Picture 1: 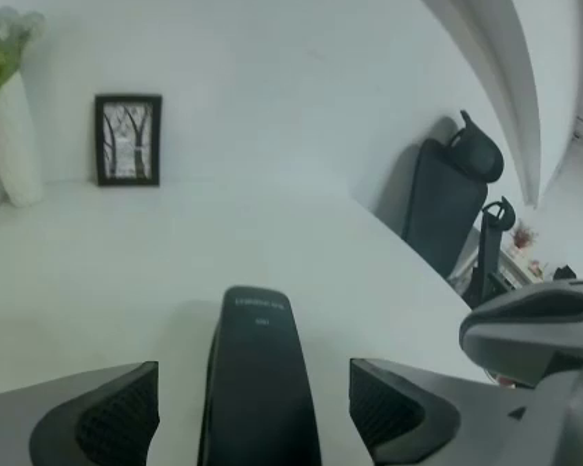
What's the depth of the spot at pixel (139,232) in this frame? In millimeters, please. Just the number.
219
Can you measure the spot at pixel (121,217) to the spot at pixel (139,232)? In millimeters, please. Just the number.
48
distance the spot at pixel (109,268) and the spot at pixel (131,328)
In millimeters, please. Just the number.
80
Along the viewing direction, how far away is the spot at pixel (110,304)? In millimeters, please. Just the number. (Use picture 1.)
135
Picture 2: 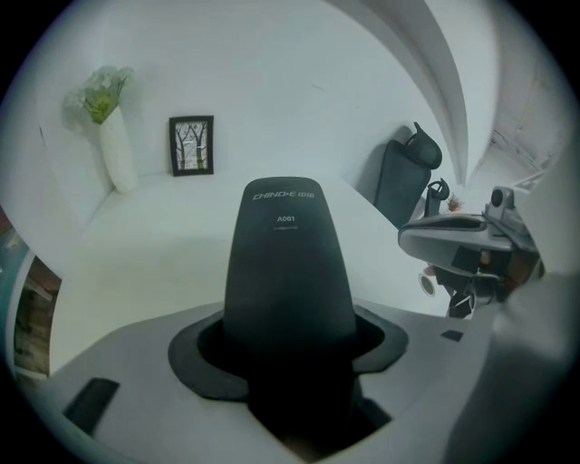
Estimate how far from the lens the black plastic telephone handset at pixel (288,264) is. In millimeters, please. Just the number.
79
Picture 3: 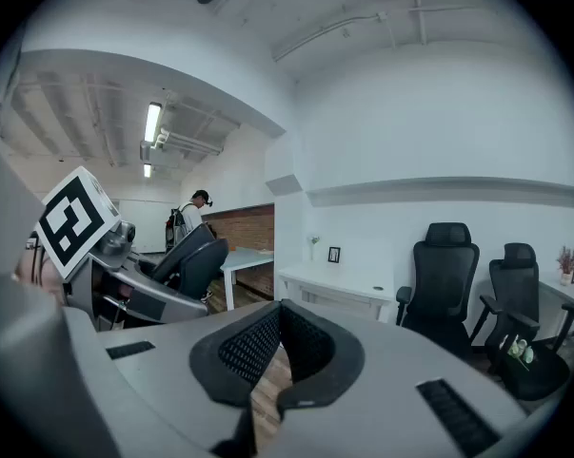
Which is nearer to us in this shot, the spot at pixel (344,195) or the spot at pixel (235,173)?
spot at pixel (344,195)
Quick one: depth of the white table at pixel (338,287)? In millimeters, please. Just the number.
780
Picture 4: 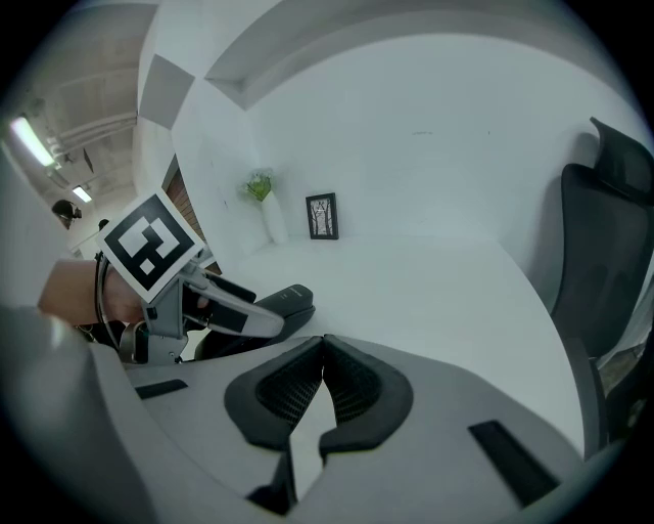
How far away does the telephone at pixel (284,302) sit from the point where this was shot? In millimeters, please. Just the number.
205
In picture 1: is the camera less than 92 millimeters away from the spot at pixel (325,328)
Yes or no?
No
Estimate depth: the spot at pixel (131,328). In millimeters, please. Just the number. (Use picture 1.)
127
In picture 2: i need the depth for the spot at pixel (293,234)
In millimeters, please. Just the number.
82
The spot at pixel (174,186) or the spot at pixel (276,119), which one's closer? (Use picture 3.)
spot at pixel (276,119)
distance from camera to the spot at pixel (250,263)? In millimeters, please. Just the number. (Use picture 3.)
1446
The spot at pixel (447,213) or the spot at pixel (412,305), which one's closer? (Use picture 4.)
spot at pixel (412,305)
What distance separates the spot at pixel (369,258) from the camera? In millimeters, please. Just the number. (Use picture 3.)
1157
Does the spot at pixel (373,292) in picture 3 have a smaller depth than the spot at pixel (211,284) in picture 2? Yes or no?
No
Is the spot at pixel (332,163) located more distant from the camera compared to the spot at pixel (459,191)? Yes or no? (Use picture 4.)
Yes
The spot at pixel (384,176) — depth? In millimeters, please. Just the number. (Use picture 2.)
528
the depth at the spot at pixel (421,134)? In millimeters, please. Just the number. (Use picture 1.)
589
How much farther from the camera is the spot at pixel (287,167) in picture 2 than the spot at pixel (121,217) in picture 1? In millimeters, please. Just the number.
206
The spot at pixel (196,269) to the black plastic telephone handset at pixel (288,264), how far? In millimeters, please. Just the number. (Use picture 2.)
153
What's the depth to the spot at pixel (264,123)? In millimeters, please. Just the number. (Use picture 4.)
424
